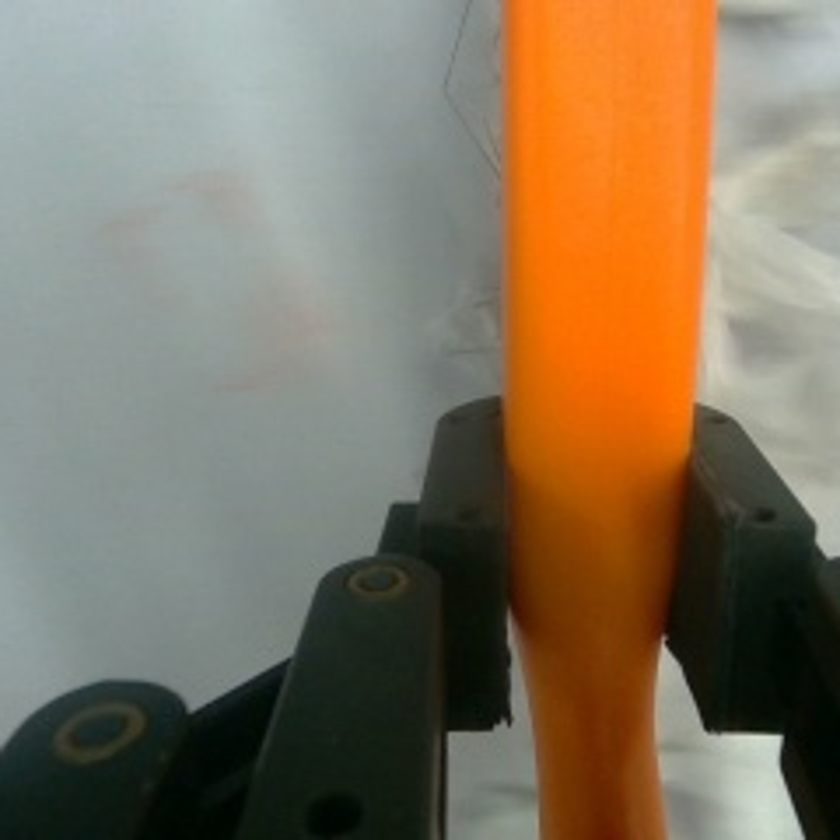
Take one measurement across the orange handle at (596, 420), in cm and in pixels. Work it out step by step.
Physical size ≈ 2.1 cm
Edges: (509, 420), (691, 420)
Size in pixels = 691 - 509 = 182 px
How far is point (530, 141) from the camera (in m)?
0.079
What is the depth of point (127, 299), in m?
0.158
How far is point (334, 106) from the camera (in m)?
0.162
